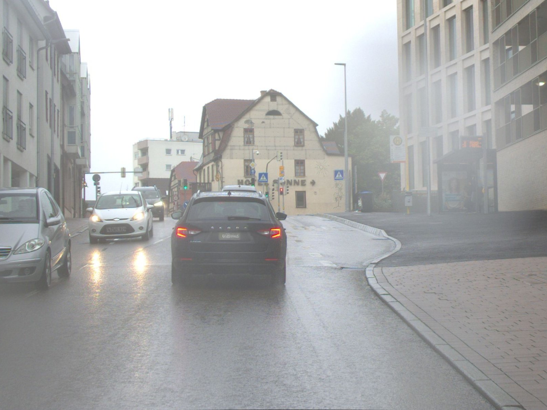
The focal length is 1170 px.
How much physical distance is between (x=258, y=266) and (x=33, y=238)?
3.70 metres

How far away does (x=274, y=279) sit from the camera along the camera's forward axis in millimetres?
17139

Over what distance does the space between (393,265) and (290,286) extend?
17.8ft

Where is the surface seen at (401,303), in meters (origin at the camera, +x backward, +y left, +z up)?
(-15.25, -1.67, -1.28)

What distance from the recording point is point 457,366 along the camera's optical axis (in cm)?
1016

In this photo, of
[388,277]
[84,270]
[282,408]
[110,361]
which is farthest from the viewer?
[84,270]

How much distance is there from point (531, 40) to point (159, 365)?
49532mm

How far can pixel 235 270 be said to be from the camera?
17041mm

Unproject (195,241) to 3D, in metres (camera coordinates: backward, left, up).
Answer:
(-17.02, 1.13, -0.53)

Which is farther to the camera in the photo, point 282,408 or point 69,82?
point 69,82

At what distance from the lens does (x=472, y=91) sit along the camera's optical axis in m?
74.9

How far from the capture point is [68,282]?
18821 millimetres

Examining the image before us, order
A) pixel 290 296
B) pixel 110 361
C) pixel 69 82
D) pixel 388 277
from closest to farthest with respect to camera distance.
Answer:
pixel 110 361, pixel 290 296, pixel 388 277, pixel 69 82

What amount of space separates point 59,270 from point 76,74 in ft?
141

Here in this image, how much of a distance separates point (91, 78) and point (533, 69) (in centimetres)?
2606

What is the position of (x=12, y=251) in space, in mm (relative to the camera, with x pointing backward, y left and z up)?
(-18095, 4030, -711)

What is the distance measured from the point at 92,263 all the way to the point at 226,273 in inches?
293

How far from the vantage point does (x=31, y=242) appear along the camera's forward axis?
59.2 feet

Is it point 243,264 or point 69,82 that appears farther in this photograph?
point 69,82

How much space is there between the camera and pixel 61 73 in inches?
2136

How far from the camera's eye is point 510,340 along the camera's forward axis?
1121 centimetres

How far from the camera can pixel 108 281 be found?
18804 millimetres

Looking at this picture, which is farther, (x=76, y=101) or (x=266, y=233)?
(x=76, y=101)
